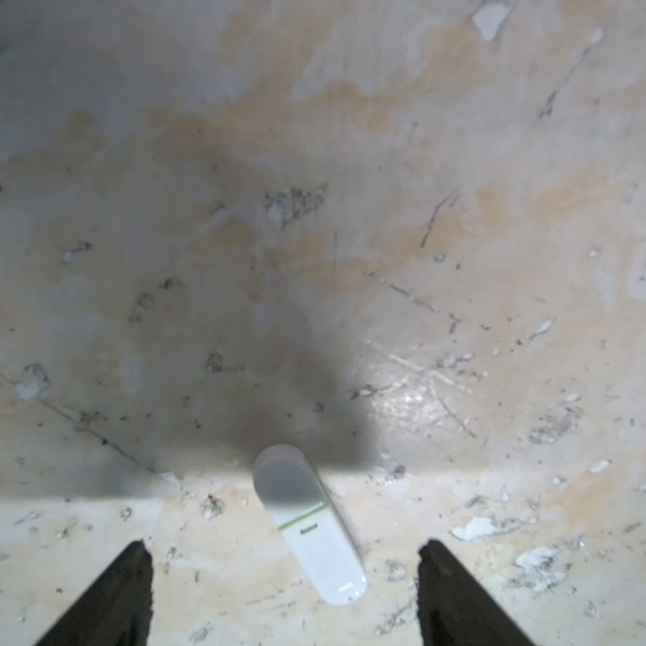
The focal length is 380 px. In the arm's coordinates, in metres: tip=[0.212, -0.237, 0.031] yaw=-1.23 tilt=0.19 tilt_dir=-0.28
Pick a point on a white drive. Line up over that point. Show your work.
White drive: pixel (309, 527)
Going straight down, the gripper lands at: (292, 516)
Offset right in the picture: about 0.006 m
Offset up in the picture: about -0.004 m
Picture right, in the arm's axes = (cos(yaw), sin(yaw)) = (cos(-1.23), sin(-1.23)) = (0.334, -0.942)
Picture up, in the arm's axes = (-sin(yaw), cos(yaw)) = (0.942, 0.334)
Move = offset right * picture right + offset up * picture up = 0.006 * (0.334, -0.942) + (-0.004) * (0.942, 0.334) = (-0.002, -0.007) m
New position = tip + move = (0.212, -0.237) + (-0.002, -0.007) = (0.210, -0.244) m
Distance to move = sqrt((-0.002)^2 + (-0.007)^2) = 0.007 m
Lined up already (within 0.02 m)? 0.007 < 0.02, so yes
